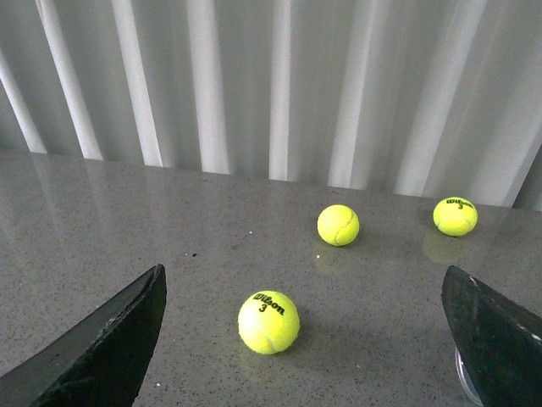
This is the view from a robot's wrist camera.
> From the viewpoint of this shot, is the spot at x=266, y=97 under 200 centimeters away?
yes
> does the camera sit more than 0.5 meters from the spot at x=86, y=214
yes
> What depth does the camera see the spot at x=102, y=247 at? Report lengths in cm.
53.3 centimeters
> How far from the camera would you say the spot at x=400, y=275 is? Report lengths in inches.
19.7 inches
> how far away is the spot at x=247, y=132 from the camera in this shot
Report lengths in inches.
28.3 inches
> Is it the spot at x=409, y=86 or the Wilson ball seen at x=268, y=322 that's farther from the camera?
the spot at x=409, y=86
